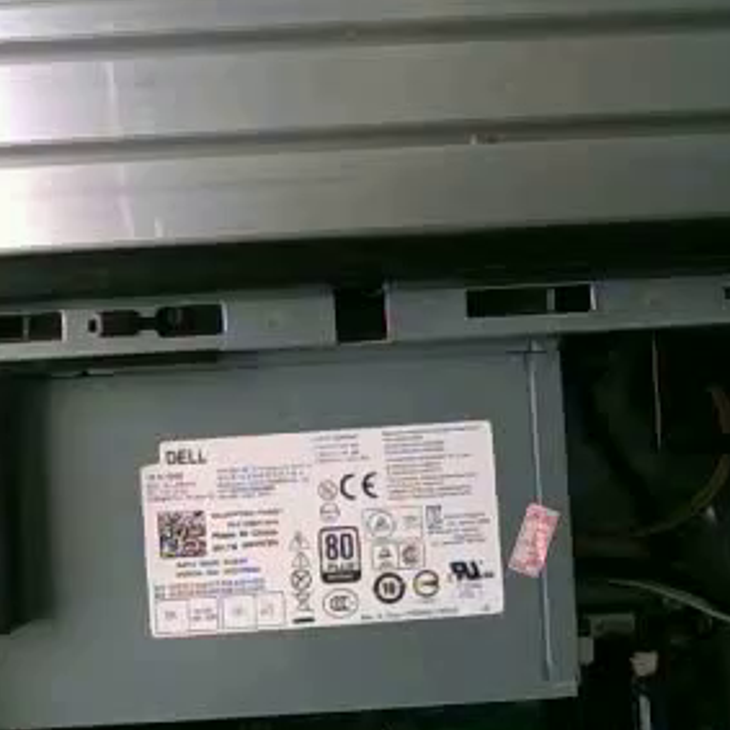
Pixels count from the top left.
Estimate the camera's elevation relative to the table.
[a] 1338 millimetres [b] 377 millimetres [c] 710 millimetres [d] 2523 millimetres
[b] 377 millimetres
